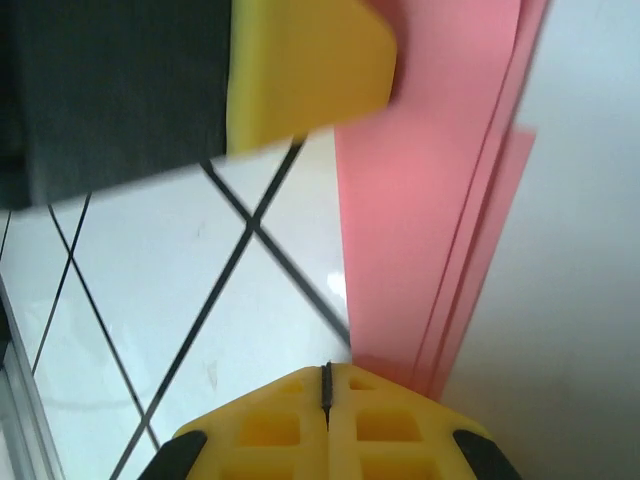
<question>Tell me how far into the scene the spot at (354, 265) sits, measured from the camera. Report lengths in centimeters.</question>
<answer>9.4 cm</answer>
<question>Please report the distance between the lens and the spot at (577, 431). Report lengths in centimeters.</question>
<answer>6.7 cm</answer>
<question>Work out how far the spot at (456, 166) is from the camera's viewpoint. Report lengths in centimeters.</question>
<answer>7.9 cm</answer>
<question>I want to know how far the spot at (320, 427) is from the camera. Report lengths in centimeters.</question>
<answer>6.5 cm</answer>
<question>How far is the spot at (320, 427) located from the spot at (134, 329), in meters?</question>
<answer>0.125 m</answer>
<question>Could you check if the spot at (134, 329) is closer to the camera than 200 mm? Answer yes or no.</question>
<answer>yes</answer>
